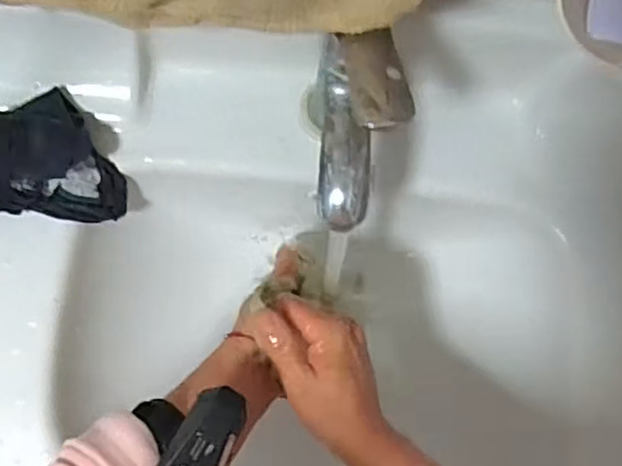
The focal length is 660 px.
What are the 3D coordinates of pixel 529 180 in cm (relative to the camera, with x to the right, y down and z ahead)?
(18.1, -4.4, 59.3)

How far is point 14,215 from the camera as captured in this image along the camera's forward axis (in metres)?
0.535

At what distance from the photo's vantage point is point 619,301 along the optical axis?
1.863 feet

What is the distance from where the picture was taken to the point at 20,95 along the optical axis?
1.831ft

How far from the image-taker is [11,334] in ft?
1.750

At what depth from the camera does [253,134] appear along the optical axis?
59.5cm

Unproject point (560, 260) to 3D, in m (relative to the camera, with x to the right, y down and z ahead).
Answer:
(0.205, 0.024, 0.587)

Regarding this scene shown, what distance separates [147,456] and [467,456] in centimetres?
30.0

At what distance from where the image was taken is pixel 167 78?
0.567 metres

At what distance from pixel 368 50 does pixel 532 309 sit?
30.0 cm

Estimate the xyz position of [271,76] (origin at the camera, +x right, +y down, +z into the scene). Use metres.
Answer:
(-0.037, -0.137, 0.583)

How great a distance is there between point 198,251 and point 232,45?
20.1cm

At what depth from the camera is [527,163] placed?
591mm

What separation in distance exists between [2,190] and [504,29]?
1.391 ft

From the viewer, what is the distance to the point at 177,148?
0.583 m

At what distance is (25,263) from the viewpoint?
0.543 meters

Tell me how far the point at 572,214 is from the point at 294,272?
23.7cm
